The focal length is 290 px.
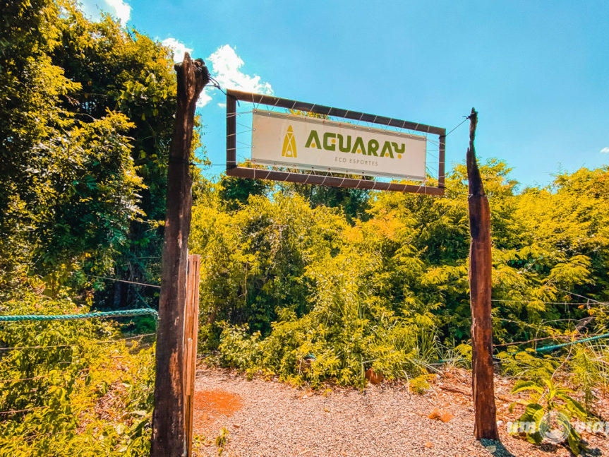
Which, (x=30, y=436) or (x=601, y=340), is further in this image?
(x=601, y=340)

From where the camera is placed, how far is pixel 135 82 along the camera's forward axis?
722cm

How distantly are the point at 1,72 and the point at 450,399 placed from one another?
22.3ft

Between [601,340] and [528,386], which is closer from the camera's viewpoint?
[528,386]

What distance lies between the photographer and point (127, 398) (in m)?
2.97

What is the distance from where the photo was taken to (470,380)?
421 cm

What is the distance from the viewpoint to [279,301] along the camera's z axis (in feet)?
20.6

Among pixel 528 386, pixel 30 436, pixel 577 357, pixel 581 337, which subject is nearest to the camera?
pixel 30 436

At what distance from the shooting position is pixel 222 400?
3.87 metres

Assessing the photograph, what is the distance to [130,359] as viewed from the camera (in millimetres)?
3031

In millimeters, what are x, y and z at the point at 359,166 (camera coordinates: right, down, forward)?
(543, -612, 2852)

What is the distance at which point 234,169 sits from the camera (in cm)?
254

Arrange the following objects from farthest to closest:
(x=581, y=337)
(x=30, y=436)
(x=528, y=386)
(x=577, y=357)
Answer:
(x=581, y=337)
(x=577, y=357)
(x=528, y=386)
(x=30, y=436)

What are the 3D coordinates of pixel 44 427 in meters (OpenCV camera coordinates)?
(-1.77, 1.35, 2.03)

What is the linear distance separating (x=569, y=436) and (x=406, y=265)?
301cm

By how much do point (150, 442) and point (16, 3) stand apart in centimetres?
496

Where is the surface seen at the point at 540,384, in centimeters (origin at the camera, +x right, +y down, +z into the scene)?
(315, 207, 382)

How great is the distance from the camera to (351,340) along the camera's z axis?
14.9 feet

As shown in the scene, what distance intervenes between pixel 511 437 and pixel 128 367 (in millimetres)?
4301

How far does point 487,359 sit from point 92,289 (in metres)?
8.47

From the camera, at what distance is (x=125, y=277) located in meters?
8.94

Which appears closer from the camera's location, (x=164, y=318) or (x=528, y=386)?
(x=164, y=318)

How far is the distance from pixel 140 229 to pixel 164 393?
7.99 meters
